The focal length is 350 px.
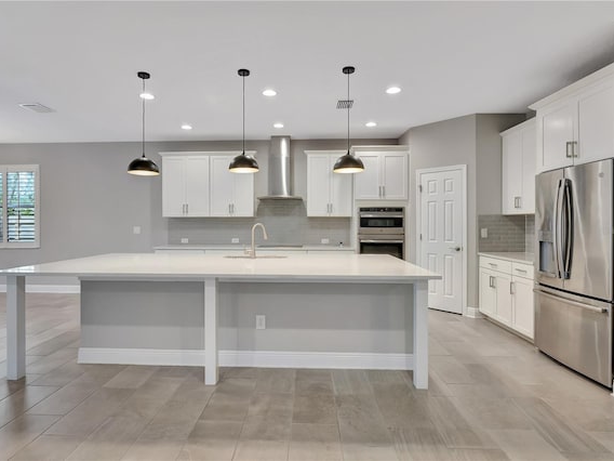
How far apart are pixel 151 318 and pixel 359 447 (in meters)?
2.01

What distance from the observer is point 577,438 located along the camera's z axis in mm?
2088

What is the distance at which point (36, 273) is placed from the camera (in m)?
2.50

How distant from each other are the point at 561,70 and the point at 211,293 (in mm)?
3847

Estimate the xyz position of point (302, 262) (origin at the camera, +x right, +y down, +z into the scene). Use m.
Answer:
(-0.05, 0.29, 3.15)

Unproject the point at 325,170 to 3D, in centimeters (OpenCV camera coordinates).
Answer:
(30, -98, 575)

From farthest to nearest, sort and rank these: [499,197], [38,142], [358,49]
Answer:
[38,142] > [499,197] > [358,49]

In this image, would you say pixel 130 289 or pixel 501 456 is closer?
pixel 501 456

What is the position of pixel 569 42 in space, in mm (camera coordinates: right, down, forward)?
(2132, -1529, 2973)

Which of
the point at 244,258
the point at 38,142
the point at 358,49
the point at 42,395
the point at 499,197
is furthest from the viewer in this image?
the point at 38,142

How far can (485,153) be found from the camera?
4781mm

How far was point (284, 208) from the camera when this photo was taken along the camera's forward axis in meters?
6.13

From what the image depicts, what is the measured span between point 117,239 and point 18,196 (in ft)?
6.58

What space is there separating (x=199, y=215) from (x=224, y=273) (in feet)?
11.5

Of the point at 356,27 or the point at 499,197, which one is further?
the point at 499,197

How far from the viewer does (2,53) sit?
293 centimetres

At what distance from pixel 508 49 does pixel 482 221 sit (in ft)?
7.63

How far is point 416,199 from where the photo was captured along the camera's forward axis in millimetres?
5426

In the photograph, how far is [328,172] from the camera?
5.75 metres

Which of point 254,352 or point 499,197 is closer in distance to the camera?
point 254,352

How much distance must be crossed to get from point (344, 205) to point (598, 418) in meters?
4.00

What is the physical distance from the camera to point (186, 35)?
271 centimetres

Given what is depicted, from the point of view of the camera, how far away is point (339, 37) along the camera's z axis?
2.80 meters
